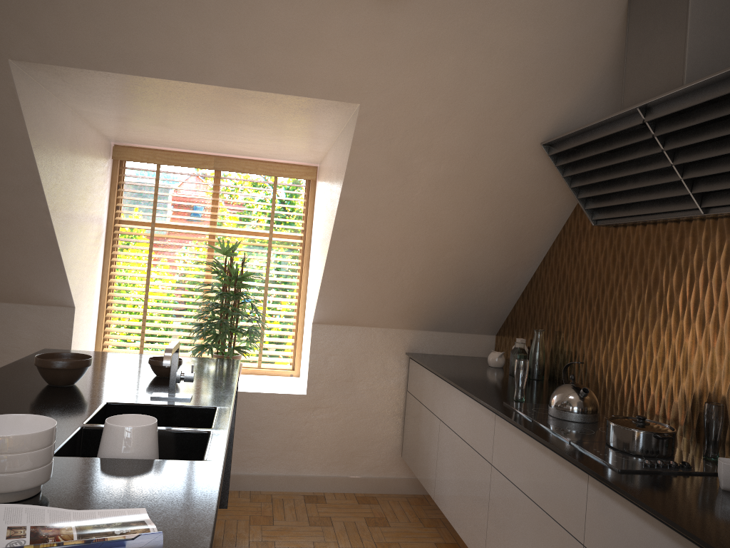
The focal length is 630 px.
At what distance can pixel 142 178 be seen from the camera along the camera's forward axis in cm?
458

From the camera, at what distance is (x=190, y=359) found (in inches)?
129

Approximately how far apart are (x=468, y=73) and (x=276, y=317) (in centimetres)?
263

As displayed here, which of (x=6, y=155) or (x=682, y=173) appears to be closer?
(x=682, y=173)

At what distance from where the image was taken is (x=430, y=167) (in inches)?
123

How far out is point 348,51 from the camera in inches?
103

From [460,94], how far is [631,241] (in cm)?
101

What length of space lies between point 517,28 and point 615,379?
5.27ft

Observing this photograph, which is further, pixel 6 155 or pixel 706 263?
pixel 6 155

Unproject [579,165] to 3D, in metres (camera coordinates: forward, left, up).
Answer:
(2.88, -0.98, 0.37)

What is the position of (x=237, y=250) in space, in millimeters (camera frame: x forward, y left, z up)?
(4556, 918, -26)

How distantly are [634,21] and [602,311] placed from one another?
4.35 feet

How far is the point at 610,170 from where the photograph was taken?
2.70 meters

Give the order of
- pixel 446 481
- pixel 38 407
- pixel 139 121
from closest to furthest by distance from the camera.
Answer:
1. pixel 38 407
2. pixel 446 481
3. pixel 139 121

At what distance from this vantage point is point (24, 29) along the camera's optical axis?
2470mm

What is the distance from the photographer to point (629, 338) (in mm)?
2796

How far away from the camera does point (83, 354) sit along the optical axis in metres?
2.58

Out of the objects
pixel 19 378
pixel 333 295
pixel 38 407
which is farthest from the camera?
pixel 333 295

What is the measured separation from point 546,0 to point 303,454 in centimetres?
302

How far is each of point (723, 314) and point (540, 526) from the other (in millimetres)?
992

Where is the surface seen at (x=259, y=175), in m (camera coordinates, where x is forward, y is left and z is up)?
(4.72, 0.79, 0.54)

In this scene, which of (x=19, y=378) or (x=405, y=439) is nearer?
(x=19, y=378)

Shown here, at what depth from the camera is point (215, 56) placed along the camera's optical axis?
8.52ft
